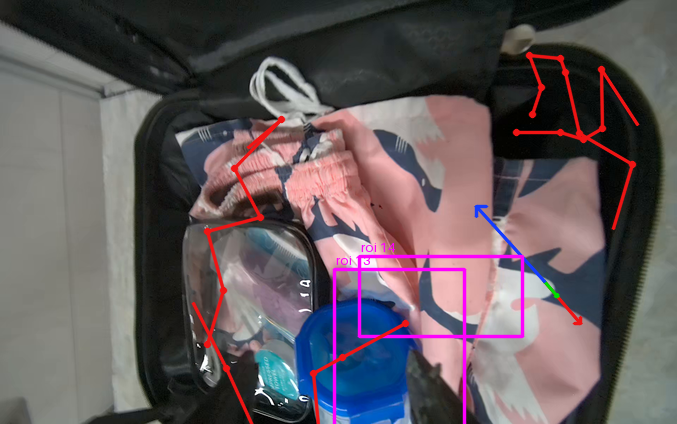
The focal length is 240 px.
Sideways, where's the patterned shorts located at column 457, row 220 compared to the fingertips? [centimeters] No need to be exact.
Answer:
7 right
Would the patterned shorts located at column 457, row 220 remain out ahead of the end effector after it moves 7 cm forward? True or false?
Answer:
false
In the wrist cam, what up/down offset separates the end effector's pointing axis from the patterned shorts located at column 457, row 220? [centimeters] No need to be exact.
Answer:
3 up
